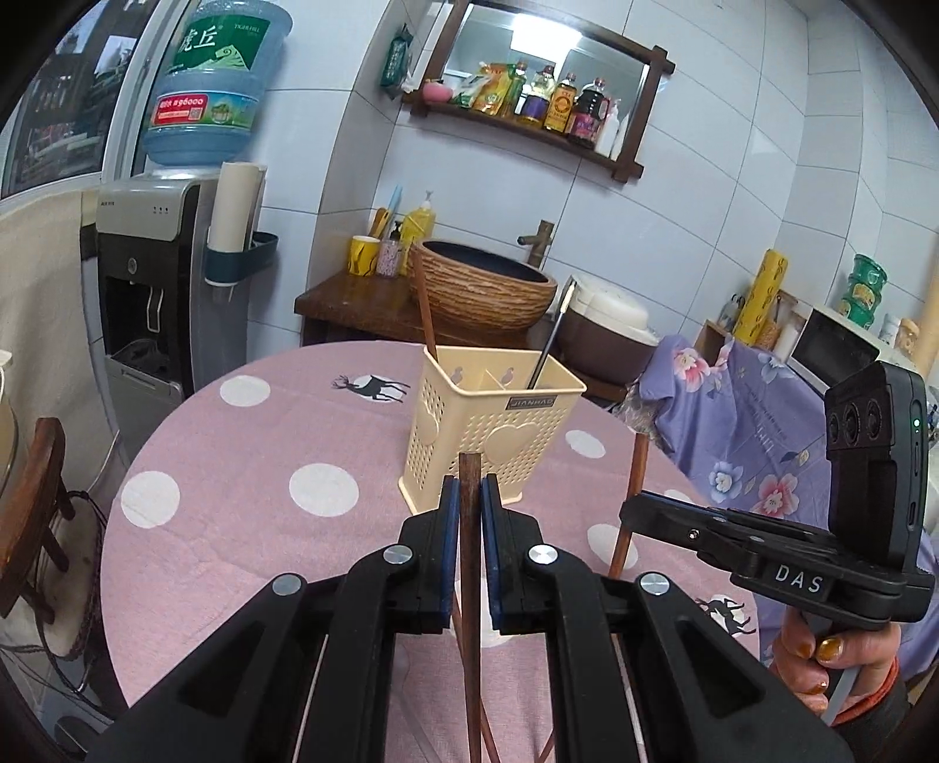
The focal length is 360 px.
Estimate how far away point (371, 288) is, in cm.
86.7
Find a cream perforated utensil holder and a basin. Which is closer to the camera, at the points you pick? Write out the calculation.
Cream perforated utensil holder: pixel (493, 428), depth ≈ 28.8 cm
Basin: pixel (486, 288), depth ≈ 72.0 cm
Compare the depths: 28.8 < 72.0
Closer to the camera: cream perforated utensil holder
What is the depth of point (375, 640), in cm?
5.2
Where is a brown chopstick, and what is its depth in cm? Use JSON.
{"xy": [469, 587], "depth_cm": 10.7}
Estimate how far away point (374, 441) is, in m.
0.404
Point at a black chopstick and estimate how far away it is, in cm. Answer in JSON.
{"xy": [541, 360], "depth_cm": 35.7}
